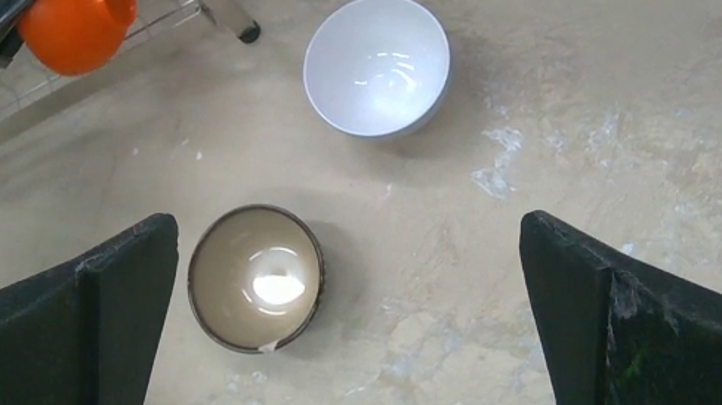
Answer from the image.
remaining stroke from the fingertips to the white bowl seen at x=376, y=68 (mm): 284
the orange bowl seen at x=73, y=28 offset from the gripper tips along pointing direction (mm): 269
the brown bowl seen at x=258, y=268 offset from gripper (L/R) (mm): 79 left
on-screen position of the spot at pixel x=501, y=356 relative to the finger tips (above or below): below
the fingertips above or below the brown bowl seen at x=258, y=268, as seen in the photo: above
